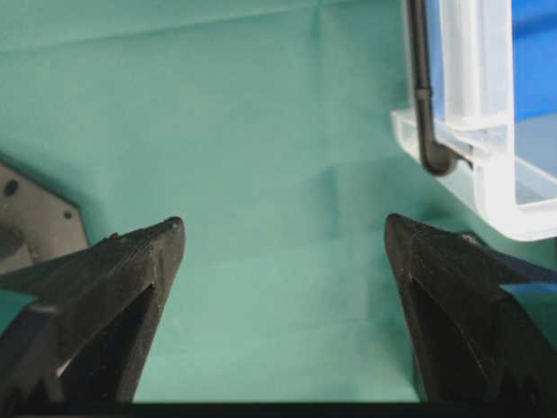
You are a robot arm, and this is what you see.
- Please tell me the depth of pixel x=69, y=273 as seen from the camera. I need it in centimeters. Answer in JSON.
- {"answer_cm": 11.2}
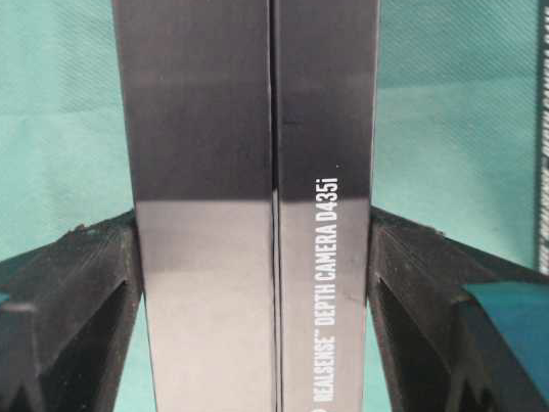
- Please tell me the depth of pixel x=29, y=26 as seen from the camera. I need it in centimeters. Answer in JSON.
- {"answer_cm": 20.8}
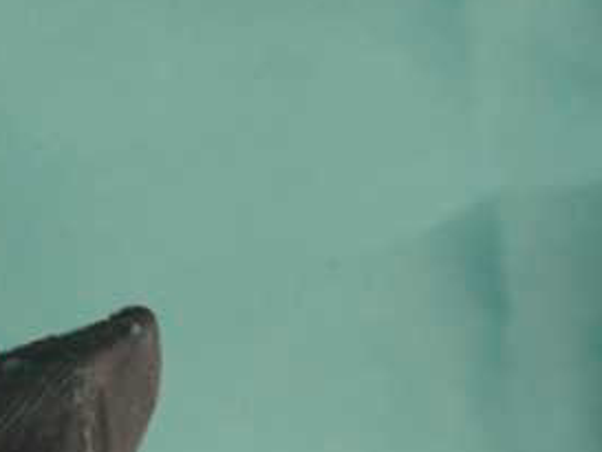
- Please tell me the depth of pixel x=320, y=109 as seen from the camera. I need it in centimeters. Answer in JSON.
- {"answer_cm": 41.2}
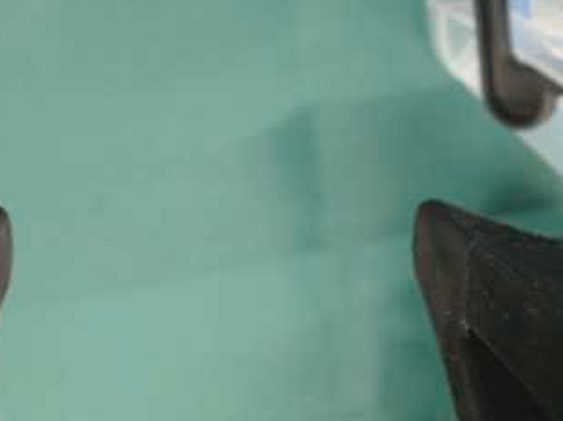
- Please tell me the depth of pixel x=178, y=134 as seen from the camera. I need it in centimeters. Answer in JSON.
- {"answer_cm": 41.9}
